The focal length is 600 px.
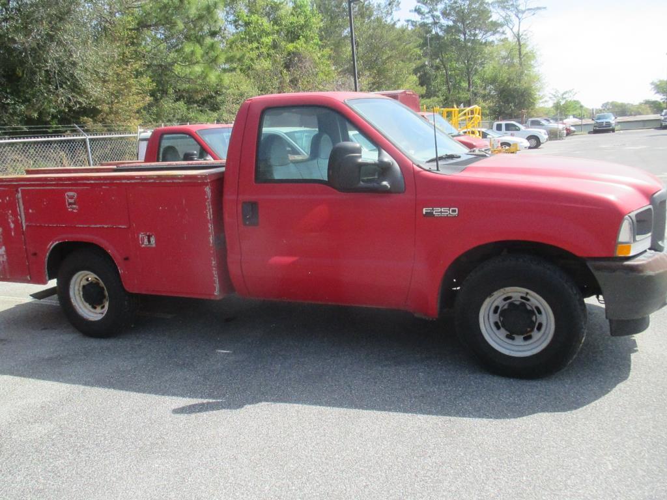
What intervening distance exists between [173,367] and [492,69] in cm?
6572

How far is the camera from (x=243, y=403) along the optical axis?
4.09 meters

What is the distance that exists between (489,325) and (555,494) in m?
1.46

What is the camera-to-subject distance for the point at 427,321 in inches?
216

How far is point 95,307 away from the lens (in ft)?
18.5

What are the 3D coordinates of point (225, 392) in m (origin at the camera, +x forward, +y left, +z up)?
(4.28, 0.76, -1.01)

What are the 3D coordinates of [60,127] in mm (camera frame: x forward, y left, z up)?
(19953, 9026, 4034)

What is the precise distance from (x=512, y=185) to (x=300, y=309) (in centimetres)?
281

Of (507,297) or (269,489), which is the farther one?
(507,297)

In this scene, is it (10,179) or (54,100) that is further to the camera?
(54,100)

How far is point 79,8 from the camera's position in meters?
18.8

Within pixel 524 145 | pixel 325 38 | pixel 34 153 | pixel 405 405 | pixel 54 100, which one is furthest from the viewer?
pixel 325 38

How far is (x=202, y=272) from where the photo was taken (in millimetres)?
4910

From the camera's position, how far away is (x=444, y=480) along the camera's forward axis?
3.09 m

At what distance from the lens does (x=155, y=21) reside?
81.0 ft

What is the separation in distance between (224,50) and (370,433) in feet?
86.5

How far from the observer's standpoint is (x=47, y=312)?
21.8ft

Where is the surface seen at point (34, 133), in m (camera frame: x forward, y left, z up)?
(20.22, 10.02, 3.89)

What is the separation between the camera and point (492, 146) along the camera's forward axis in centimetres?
1952

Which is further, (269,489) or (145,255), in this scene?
(145,255)

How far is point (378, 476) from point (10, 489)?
78.2 inches

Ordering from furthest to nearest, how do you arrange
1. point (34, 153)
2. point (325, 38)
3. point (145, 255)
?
point (325, 38)
point (34, 153)
point (145, 255)

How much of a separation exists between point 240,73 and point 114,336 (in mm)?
27261
